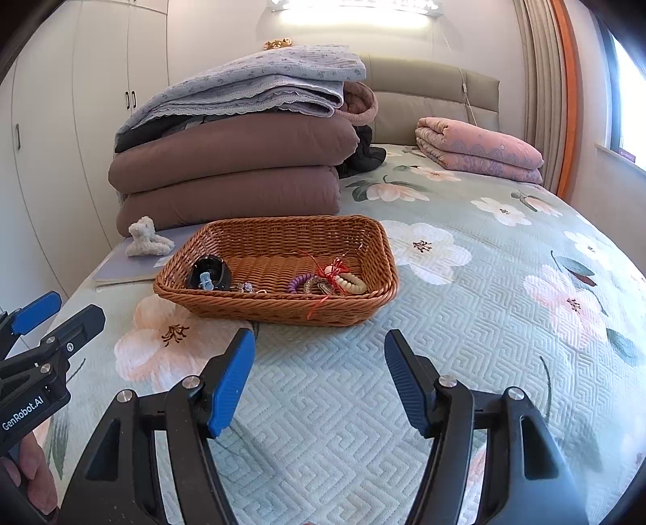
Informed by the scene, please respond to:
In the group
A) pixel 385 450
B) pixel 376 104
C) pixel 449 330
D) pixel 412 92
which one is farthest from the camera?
pixel 412 92

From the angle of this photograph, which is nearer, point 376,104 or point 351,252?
point 351,252

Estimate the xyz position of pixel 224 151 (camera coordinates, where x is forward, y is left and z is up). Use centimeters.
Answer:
(44.6, 20.2, 24.2)

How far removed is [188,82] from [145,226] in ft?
1.191

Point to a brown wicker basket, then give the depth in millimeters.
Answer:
[379,246], 302 millimeters

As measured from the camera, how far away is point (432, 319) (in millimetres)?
277

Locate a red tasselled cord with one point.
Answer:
(335, 271)

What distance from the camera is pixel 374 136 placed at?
1.329m

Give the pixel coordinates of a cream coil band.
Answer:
[351, 282]

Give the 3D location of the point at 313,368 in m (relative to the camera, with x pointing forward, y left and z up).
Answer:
(0.236, 0.008, -0.100)

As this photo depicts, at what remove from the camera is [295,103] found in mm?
444

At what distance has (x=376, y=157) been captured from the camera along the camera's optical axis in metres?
0.880

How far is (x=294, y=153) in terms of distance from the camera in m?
0.465

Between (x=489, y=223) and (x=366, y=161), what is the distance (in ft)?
1.643

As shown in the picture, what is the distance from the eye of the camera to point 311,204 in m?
0.499

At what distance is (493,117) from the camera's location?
45.76 inches

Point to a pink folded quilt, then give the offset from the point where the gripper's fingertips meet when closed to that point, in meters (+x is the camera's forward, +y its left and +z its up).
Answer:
[481, 148], offset (0.697, -0.693, 0.559)

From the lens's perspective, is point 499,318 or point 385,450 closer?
point 385,450

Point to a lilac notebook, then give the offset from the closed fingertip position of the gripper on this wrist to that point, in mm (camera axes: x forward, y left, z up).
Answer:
(124,268), offset (258, 402, 37)

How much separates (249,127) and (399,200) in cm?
39.9

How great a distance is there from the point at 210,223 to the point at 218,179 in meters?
0.159

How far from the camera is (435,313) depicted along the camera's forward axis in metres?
0.284

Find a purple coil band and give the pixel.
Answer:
(300, 282)
